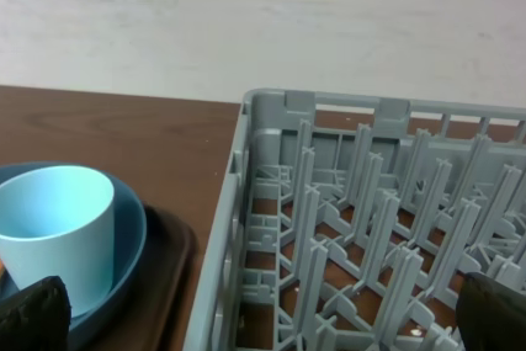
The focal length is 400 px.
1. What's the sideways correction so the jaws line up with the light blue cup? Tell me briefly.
Looks like 14.7 centimetres left.
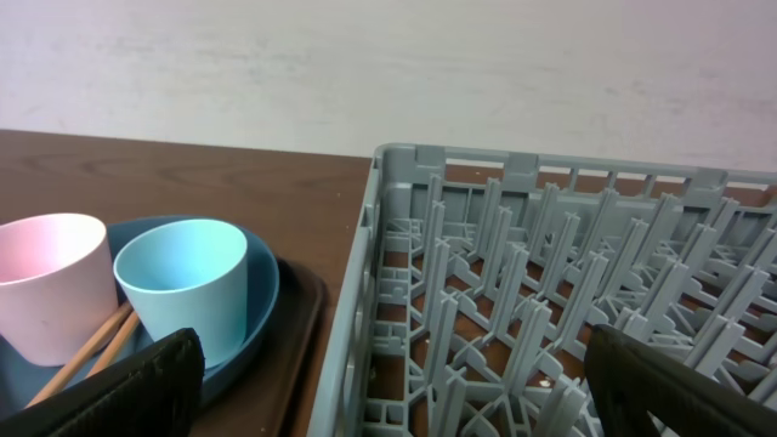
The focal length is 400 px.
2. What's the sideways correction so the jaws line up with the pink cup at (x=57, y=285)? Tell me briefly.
Looks like 19.1 centimetres left.
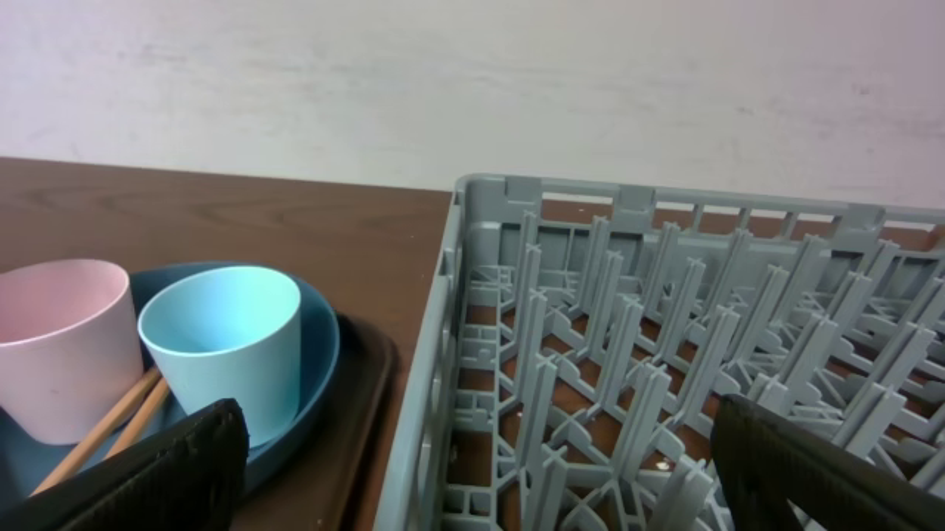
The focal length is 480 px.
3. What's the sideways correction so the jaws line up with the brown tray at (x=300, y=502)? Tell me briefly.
Looks like 8.7 centimetres left.
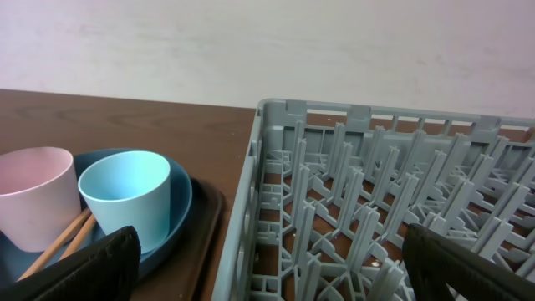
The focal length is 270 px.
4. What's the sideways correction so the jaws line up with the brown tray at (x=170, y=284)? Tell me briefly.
Looks like 8.7 centimetres left.
